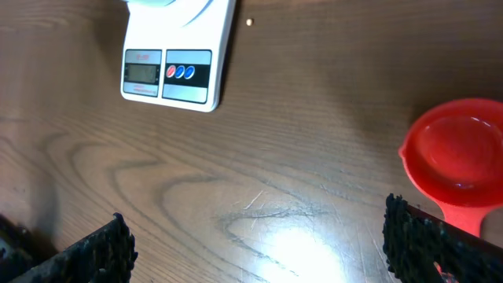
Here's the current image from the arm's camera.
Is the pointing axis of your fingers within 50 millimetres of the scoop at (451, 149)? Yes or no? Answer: no
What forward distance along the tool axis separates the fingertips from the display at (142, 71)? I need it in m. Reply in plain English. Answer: The approach-axis offset between the TCP and the display at (142, 71) is 0.24 metres.
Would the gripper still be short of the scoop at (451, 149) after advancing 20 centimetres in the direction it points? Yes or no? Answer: no
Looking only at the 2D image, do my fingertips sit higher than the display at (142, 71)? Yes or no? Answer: No.
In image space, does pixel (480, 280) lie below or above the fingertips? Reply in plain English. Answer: Pixel (480, 280) appears below the fingertips in the picture.
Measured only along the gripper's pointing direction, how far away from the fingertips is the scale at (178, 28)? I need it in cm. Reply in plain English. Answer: Along the tool axis, the scale at (178, 28) sits beyond the tool tip by 23 centimetres.
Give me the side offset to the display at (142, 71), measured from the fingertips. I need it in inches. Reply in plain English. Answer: Seen from the wrist camera, the display at (142, 71) is offset from the fingertips by 5 inches to the left.
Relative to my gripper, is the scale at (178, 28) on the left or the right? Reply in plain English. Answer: From the hand's current position, the scale at (178, 28) is to the left.
